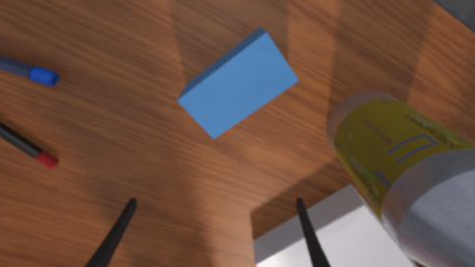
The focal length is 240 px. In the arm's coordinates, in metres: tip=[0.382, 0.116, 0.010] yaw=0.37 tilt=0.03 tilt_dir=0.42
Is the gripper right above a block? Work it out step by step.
Block: at (237, 84)
Where the gripper would land: (222, 130)
Offset right in the picture ≈ 0.010 m
Offset up in the picture ≈ 0.043 m
Picture right, in the arm's axes = (cos(yaw), sin(yaw)) = (cos(0.37), sin(0.37)) = (0.932, 0.362)
Picture up, in the arm's axes = (-sin(yaw), cos(yaw)) = (-0.362, 0.932)
Move = offset right × picture right + offset up × picture up = 0.010 × (0.932, 0.362) + 0.043 × (-0.362, 0.932) = (-0.006, 0.044) m
Goal = tip + move = (0.382, 0.116) + (-0.006, 0.044) = (0.376, 0.160) m
Length of the move = √((-0.006)² + 0.044²) = 0.044 m
Lined up (within 0.02 m)? 0.044 ≥ 0.02, so no
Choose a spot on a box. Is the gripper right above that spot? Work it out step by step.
Box: at (346, 249)
Where the gripper would land: (222, 130)
Offset right in the picture ≈ 0.098 m
Offset up in the picture ≈ -0.098 m
Picture right, in the arm's axes = (cos(yaw), sin(yaw)) = (cos(0.37), sin(0.37)) = (0.932, 0.362)
Picture up, in the arm's axes = (-sin(yaw), cos(yaw)) = (-0.362, 0.932)
Move = offset right × picture right + offset up × picture up = 0.098 × (0.932, 0.362) + (-0.098) × (-0.362, 0.932) = (0.127, -0.056) m
Goal = tip + move = (0.382, 0.116) + (0.127, -0.056) = (0.509, 0.060) m
Length of the move = √(0.127² + (-0.056)²) = 0.139 m
Lined up (within 0.02 m)? 0.139 ≥ 0.02, so no
